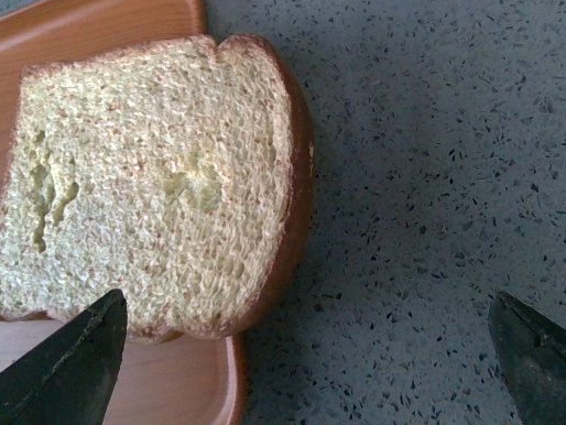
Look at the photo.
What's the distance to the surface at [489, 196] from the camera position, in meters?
0.151 meters
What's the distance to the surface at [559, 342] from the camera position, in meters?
0.082 meters
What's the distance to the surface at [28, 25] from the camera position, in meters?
0.224 meters
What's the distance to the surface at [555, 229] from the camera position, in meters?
0.143 meters
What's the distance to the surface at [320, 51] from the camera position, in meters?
0.181 meters
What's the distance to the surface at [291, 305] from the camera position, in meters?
0.162 meters
